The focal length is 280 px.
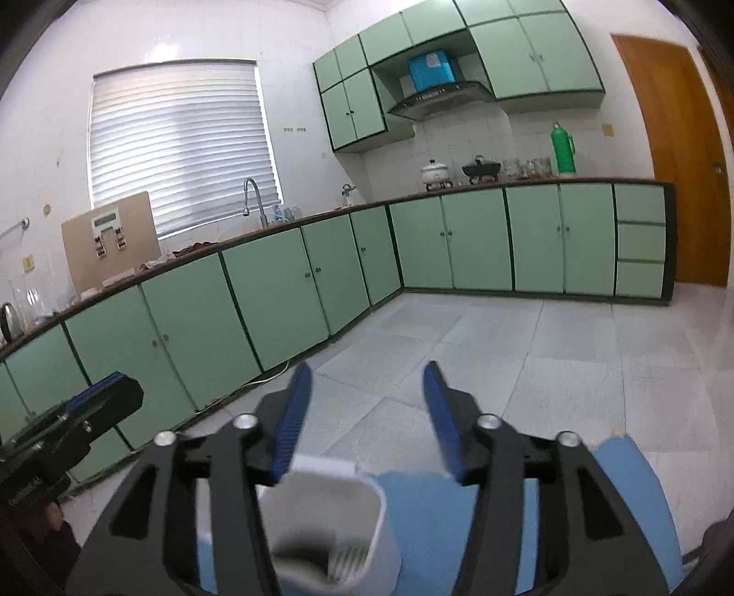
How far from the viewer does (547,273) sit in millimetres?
1529

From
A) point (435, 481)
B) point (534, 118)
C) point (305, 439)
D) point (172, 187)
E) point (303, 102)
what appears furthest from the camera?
point (303, 102)

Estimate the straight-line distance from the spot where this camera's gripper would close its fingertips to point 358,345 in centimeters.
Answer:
153.3

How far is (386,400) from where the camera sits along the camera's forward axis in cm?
112.2

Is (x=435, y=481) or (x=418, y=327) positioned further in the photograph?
(x=418, y=327)

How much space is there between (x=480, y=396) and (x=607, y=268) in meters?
1.174

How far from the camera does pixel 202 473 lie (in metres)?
0.063

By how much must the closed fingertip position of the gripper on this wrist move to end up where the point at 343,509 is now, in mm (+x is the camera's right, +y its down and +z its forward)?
(-16, 85, 0)

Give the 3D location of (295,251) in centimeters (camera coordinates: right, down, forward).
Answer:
(-40.7, -27.4, 151.8)

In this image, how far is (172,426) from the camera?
1.030 meters

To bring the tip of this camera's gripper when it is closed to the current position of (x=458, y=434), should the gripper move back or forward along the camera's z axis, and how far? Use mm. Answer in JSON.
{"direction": "back", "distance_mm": 56}

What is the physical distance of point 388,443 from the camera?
887 millimetres

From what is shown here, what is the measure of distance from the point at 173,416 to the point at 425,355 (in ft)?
4.306

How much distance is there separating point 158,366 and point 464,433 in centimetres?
138.1

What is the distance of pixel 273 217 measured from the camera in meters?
1.959

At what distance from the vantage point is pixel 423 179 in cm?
203.7

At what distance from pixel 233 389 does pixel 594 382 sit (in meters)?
1.692

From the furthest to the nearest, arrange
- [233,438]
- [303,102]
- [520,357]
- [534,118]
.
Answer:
1. [303,102]
2. [534,118]
3. [520,357]
4. [233,438]

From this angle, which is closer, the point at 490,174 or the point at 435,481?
the point at 435,481

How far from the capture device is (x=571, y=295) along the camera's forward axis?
1.463 metres

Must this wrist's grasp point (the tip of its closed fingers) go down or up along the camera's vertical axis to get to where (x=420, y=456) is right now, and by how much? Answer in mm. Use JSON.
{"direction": "down", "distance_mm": 471}

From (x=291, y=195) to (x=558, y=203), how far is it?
1931 mm

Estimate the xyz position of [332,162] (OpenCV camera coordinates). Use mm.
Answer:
(-329, -1278, 2377)

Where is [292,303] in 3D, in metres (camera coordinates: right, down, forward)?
(-0.424, 0.017, 1.535)

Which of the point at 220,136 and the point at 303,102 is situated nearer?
the point at 220,136

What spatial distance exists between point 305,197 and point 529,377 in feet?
6.759

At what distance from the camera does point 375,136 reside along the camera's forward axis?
81.87 inches
